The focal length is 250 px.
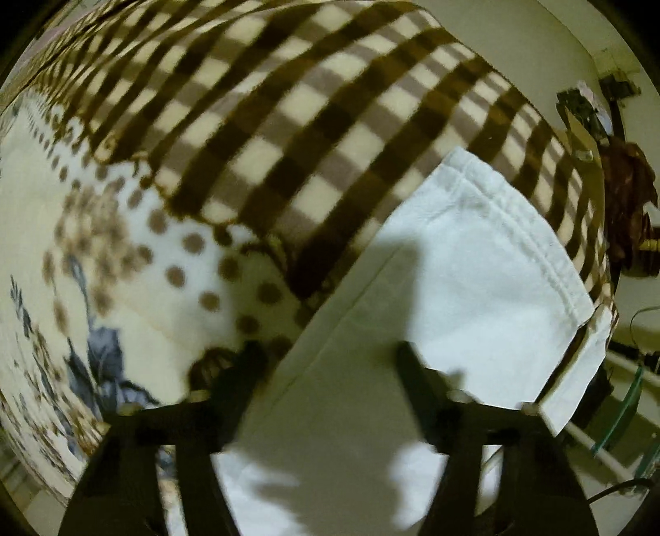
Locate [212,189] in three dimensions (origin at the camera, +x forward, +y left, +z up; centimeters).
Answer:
(9.6, 4.9, 4.0)

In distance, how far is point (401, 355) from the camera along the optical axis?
105mm

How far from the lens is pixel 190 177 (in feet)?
0.310

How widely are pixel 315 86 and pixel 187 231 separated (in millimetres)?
88

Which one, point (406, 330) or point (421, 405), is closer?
point (421, 405)

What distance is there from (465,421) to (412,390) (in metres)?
0.030

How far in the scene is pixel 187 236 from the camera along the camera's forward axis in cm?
9.8

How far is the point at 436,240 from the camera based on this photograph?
4.24 inches

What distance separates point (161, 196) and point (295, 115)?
71 millimetres

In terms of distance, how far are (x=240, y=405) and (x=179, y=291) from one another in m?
0.058

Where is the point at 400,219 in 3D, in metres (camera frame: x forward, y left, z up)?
(0.106, -0.032, 0.027)

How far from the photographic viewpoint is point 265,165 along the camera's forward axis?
97mm

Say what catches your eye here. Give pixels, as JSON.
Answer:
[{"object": "stitched hem", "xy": [524, 218]}, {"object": "brown garment", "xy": [627, 198]}]

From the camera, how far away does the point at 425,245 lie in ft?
0.354

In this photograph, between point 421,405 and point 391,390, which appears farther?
point 391,390

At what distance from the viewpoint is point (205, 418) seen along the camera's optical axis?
64mm

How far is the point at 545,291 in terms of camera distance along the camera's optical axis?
11.1 centimetres
